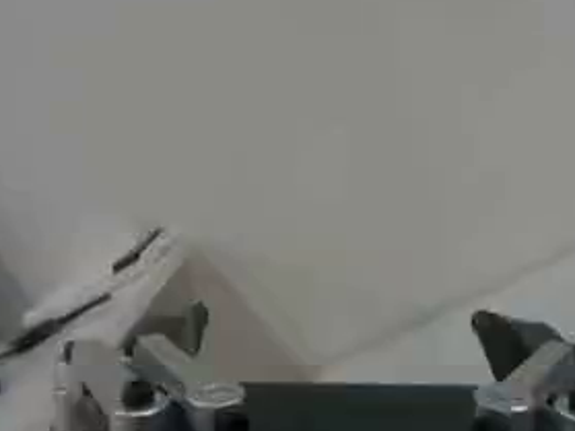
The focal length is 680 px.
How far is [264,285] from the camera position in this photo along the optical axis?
784 mm

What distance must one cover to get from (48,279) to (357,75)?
446 mm

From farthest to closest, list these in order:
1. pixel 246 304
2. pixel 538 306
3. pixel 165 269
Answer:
1. pixel 246 304
2. pixel 165 269
3. pixel 538 306

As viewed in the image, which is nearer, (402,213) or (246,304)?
(402,213)

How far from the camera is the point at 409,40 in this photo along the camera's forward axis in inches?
25.74

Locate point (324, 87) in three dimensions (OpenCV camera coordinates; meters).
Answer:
(0.039, -0.132, 0.689)

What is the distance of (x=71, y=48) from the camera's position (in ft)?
2.390

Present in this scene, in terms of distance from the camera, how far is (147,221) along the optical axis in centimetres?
78.3

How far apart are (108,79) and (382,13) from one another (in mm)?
303

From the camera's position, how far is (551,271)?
2.249 feet

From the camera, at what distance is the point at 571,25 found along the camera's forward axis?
2.023 feet

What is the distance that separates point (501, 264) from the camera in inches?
28.28

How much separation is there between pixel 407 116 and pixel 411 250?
14.8 centimetres

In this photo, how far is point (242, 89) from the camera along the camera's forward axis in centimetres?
70.7

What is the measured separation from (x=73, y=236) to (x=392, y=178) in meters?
0.379

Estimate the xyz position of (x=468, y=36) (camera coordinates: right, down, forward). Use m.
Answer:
(0.176, -0.174, 0.640)

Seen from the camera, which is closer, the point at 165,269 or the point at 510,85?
the point at 510,85

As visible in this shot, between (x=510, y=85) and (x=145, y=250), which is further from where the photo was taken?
(x=145, y=250)

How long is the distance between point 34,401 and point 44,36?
393mm

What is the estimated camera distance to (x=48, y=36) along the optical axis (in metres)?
0.728

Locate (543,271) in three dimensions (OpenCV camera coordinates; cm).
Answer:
(26.3, 5.6, 69.6)

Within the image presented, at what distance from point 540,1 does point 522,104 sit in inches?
3.94

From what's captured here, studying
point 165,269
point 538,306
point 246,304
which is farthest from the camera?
point 246,304
